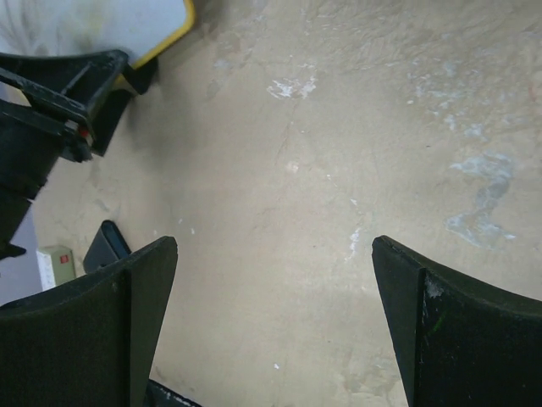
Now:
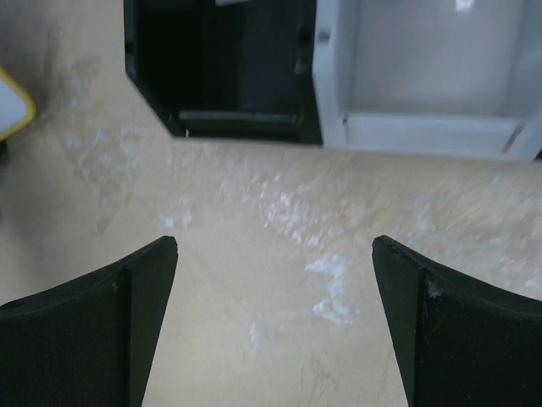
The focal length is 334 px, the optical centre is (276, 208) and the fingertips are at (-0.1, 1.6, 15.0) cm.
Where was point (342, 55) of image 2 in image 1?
out of view
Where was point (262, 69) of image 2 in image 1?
out of view
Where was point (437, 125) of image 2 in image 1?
out of view
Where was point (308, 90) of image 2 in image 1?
out of view
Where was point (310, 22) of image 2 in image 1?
out of view
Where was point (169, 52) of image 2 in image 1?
out of view
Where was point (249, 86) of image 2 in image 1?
out of view
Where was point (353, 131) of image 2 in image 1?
out of view
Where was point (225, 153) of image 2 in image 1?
[378, 2]
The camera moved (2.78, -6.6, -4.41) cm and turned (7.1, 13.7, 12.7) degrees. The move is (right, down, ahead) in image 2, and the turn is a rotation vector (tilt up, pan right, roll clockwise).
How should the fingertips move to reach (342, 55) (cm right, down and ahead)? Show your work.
In image 1: out of view, so can't triangulate
Depth by eye ≈ 18.2 cm
Right of the camera = (x - centre x) * depth / focal length = (342 - 276) * 18.2 / 334 = 3.6 cm
Down from the camera = (y - centre y) * depth / focal length = (55 - 208) * 18.2 / 334 = -8.3 cm
Offset = (right, down, depth) - fingertips = (3.6, -8.3, 18.2) - (-0.1, 1.6, 15.0) = (3.7, -9.9, 3.2) cm
Would the fingertips close on that exact spot? no
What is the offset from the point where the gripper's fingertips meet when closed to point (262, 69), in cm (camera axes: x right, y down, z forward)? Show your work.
In image 1: out of view, so can't triangulate
Depth by eye ≈ 24.8 cm
Right of the camera = (x - centre x) * depth / focal length = (262 - 276) * 24.8 / 334 = -1.0 cm
Down from the camera = (y - centre y) * depth / focal length = (69 - 208) * 24.8 / 334 = -10.3 cm
Offset = (right, down, depth) - fingertips = (-1.0, -10.3, 24.8) - (-0.1, 1.6, 15.0) = (-0.9, -11.9, 9.8) cm
Would the fingertips close on that exact spot? no
